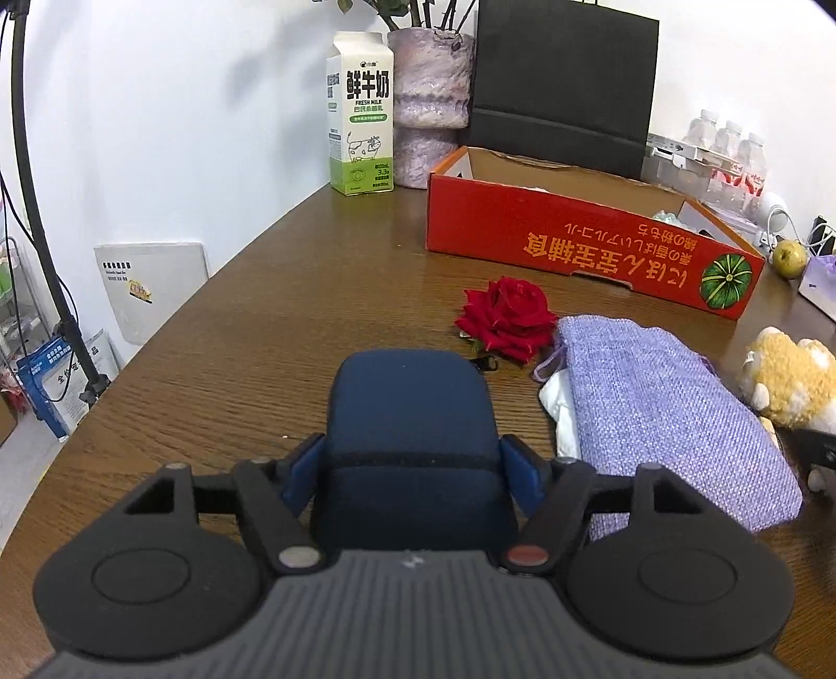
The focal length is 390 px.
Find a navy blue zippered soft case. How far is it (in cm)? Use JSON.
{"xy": [410, 418], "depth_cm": 14.2}
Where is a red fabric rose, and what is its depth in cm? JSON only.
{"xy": [504, 319], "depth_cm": 21.4}
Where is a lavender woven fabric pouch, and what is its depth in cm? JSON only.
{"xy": [674, 413], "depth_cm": 14.3}
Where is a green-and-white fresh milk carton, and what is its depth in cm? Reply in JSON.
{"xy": [361, 113], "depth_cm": 42.9}
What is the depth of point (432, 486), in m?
0.121
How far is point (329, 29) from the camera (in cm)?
47.9
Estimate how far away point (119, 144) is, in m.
0.617
